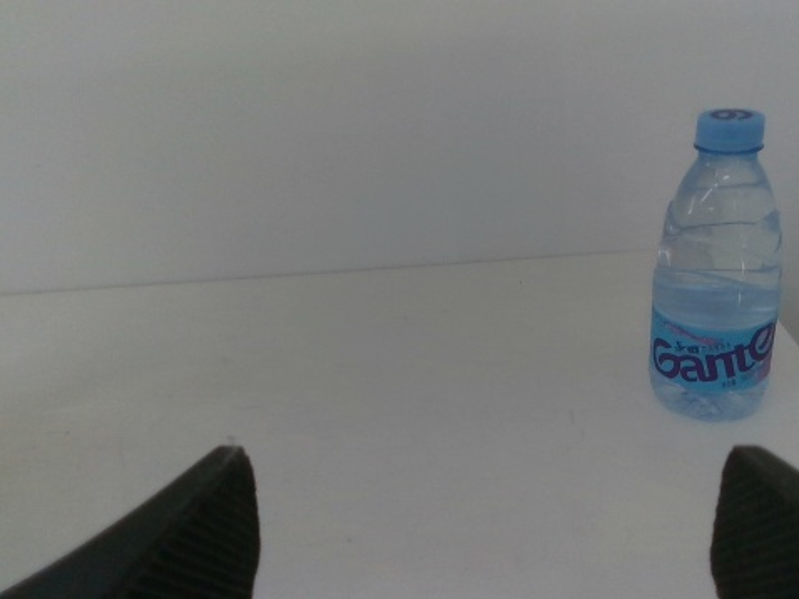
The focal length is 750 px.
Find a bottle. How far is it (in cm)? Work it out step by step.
Pixel: (716, 295)
Endpoints: (710, 420), (725, 109)
Size in pixels = sqrt((725 - 710)^2 + (420 - 109)^2) = 311 px
Physical size ≈ 16.0 cm
Distance = focal length * physical size / size in pixels = 750 * 16.0 / 311 = 38.6 cm
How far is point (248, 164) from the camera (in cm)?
58.3
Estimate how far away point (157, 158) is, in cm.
58.0
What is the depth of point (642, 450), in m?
0.39
